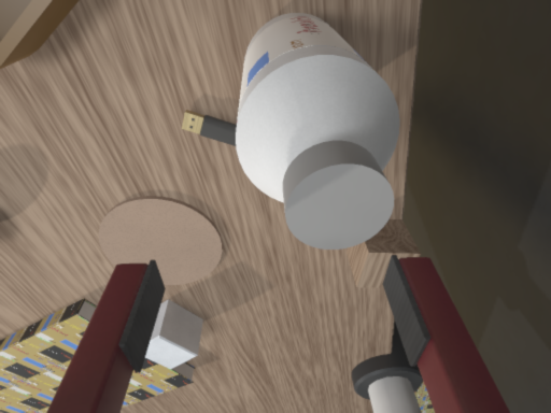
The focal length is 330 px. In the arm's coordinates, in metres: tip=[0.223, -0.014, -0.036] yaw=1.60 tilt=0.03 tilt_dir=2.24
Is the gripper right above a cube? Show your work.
Cube: pixel (379, 253)
Going straight down, the gripper lands at: (270, 195)
Offset right in the image: about 0.081 m
Offset up in the image: about -0.099 m
Image right, in the arm's axes = (cos(yaw), sin(yaw)) = (cos(1.60), sin(1.60)) = (-0.029, 1.000)
Image up, in the arm's axes = (-sin(yaw), cos(yaw)) = (-1.000, -0.029)
Move = offset right * image right + offset up * image up = 0.081 * (-0.029, 1.000) + (-0.099) * (-1.000, -0.029) = (0.097, 0.084) m
Goal = tip + move = (0.223, -0.014) + (0.097, 0.084) = (0.320, 0.070) m
Length of the move = sqrt(0.097^2 + 0.084^2) = 0.128 m
Lined up (within 0.02 m)? 0.128 >= 0.02, so no
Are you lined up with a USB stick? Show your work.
USB stick: pixel (210, 127)
Going straight down, the gripper lands at: (270, 195)
Offset right in the image: about -0.035 m
Offset up in the image: about -0.011 m (measured parallel to the ground, though from here the point appears above the landing spot)
Image right, in the arm's axes = (cos(yaw), sin(yaw)) = (cos(1.60), sin(1.60)) = (-0.029, 1.000)
Image up, in the arm's axes = (-sin(yaw), cos(yaw)) = (-1.000, -0.029)
Move = offset right * image right + offset up * image up = -0.035 * (-0.029, 1.000) + (-0.011) * (-1.000, -0.029) = (0.012, -0.035) m
Goal = tip + move = (0.223, -0.014) + (0.012, -0.035) = (0.235, -0.049) m
Length of the move = sqrt(0.012^2 + (-0.035)^2) = 0.037 m
Lined up (within 0.02 m)? 0.037 >= 0.02, so no
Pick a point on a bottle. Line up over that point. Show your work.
Bottle: pixel (318, 124)
Going straight down, the gripper lands at: (270, 195)
Offset right in the image: about 0.014 m
Offset up in the image: about 0.037 m
Image right, in the arm's axes = (cos(yaw), sin(yaw)) = (cos(1.60), sin(1.60)) = (-0.029, 1.000)
Image up, in the arm's axes = (-sin(yaw), cos(yaw)) = (-1.000, -0.029)
Move = offset right * image right + offset up * image up = 0.014 * (-0.029, 1.000) + 0.037 * (-1.000, -0.029) = (-0.037, 0.013) m
Goal = tip + move = (0.223, -0.014) + (-0.037, 0.013) = (0.186, -0.001) m
Length of the move = sqrt((-0.037)^2 + 0.013^2) = 0.039 m
Lined up to begin with (within 0.02 m)? 0.039 >= 0.02, so no
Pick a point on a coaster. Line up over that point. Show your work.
Coaster: pixel (161, 238)
Going straight down, the gripper lands at: (270, 195)
Offset right in the image: about -0.088 m
Offset up in the image: about -0.109 m
Image right, in the arm's axes = (cos(yaw), sin(yaw)) = (cos(1.60), sin(1.60)) = (-0.029, 1.000)
Image up, in the arm's axes = (-sin(yaw), cos(yaw)) = (-1.000, -0.029)
Move = offset right * image right + offset up * image up = -0.088 * (-0.029, 1.000) + (-0.109) * (-1.000, -0.029) = (0.112, -0.085) m
Goal = tip + move = (0.223, -0.014) + (0.112, -0.085) = (0.335, -0.099) m
Length of the move = sqrt(0.112^2 + (-0.085)^2) = 0.141 m
Lined up to begin with (within 0.02 m)? 0.141 >= 0.02, so no
